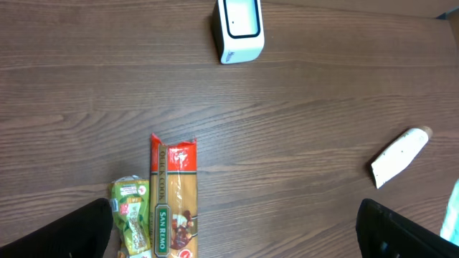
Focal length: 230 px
Question: In a horizontally flipped copy of this photo, is the white tube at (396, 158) to the left or right of the packet at (174, 167)?
Answer: left

Question: If you numbered the white tube and the packet at (174, 167) from left to right, which would get number 1: the packet at (174, 167) or the white tube?
Answer: the packet

